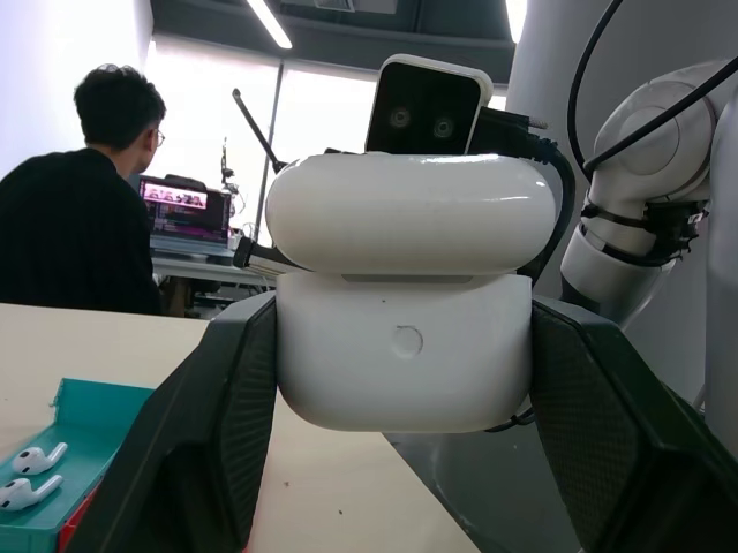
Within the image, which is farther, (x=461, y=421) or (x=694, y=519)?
(x=461, y=421)

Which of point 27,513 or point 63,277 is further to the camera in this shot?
point 63,277

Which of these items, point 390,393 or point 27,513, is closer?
point 390,393

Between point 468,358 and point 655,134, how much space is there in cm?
25.8

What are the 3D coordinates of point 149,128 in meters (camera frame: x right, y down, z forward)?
(-0.457, -0.324, 0.981)

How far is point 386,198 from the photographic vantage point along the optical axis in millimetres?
79

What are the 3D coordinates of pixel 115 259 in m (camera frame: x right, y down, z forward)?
(-0.517, -0.040, 0.959)

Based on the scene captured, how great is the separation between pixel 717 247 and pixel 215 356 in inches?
10.25

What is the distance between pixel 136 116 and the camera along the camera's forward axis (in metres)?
0.96

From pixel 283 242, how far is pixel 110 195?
1.02m

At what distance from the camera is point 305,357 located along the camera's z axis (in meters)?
0.09

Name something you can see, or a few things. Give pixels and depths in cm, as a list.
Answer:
- white case [404, 304]: 8.7 cm

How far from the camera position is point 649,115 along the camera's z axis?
267 mm

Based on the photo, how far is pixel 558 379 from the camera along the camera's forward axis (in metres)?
0.08

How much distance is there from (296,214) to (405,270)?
0.86 inches

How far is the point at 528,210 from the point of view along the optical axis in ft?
0.26

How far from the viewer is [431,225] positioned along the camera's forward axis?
7.9 cm

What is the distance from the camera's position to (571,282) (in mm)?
338
